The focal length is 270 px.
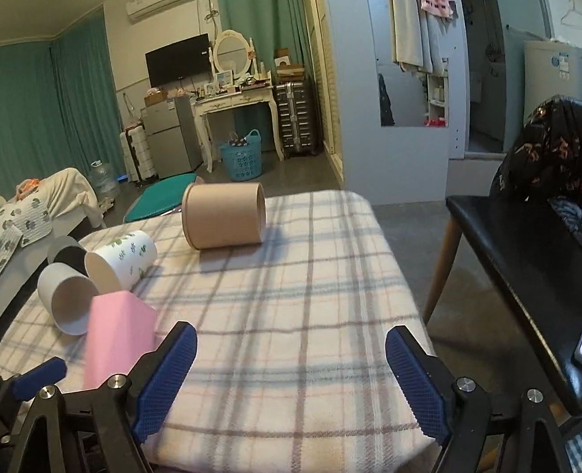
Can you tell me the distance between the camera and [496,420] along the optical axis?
0.163 feet

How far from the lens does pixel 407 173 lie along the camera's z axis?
4.469 feet

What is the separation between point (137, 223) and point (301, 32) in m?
2.644

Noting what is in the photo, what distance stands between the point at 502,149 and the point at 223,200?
1860 millimetres

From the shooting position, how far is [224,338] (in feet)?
0.726

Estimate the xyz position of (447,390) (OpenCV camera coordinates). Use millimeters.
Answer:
(49, 47, 65)

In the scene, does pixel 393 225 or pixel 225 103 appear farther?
pixel 225 103

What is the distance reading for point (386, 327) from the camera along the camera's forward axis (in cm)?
20.5

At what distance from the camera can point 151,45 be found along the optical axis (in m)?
2.181

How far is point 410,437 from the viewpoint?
0.406 feet

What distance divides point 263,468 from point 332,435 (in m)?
0.049

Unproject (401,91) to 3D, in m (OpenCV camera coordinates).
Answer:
(0.553, -0.739, 1.166)

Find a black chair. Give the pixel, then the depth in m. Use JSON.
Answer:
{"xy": [514, 256], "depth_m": 0.336}

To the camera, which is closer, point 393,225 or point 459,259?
point 459,259

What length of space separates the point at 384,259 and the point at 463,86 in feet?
4.663

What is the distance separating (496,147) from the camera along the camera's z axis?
1.460 m

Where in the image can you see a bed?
(5, 238)

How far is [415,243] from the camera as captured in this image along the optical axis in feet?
3.780

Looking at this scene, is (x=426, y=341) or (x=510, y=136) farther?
(x=510, y=136)
